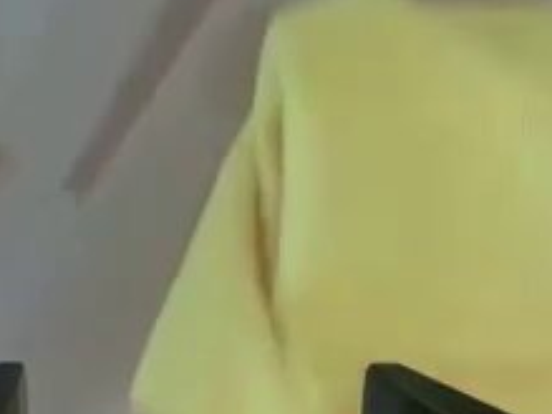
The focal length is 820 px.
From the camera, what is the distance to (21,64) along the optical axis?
0.855 ft

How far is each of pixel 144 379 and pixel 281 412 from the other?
44 mm

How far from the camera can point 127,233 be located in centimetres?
26.5

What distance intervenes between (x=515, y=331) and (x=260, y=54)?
0.385ft

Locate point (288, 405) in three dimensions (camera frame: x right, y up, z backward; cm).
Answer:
(0.3, -5.9, -24.5)

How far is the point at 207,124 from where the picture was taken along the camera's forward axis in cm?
27.2

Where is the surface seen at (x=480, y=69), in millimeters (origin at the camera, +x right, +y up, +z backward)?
(59, 41, -264)

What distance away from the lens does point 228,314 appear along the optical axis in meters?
0.249

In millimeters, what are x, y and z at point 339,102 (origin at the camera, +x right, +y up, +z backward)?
(17, 31, -257)

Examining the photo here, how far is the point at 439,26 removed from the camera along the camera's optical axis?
0.266 meters

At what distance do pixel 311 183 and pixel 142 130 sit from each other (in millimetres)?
59

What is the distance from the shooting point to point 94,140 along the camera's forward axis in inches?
10.40

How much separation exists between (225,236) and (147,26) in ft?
0.246

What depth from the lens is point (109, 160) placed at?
10.42 inches

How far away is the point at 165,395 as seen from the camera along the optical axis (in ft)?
0.819

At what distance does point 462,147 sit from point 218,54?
0.082 metres

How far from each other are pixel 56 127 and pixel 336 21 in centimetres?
9.4

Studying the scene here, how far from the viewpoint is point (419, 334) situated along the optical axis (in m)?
0.258
